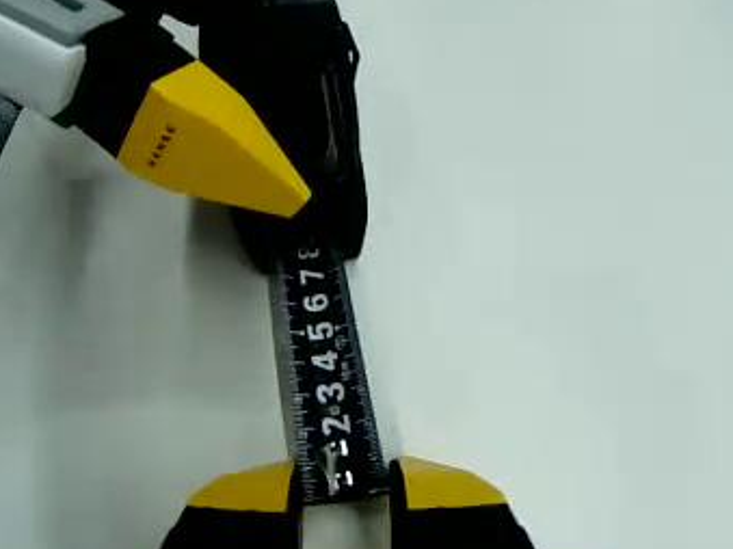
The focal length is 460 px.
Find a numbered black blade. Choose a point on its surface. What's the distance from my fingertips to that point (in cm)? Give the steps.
Where the fingertips would meet: at (362, 454), depth ≈ 12.5 cm
Numbered black blade: at (325, 383), depth ≈ 12.3 cm
Forward = object depth - fingertip depth = 12.3 - 12.5 = -0.2 cm
Right of the fingertips ≈ -1.0 cm
Down from the fingertips ≈ -2.4 cm
Total distance = √(forward² + right² + down²) = √((-0.2)² + (-1.0)² + (-2.4)²) = 2.6 cm
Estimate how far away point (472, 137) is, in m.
0.20
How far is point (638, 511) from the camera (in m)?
0.11
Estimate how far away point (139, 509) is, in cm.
11.8
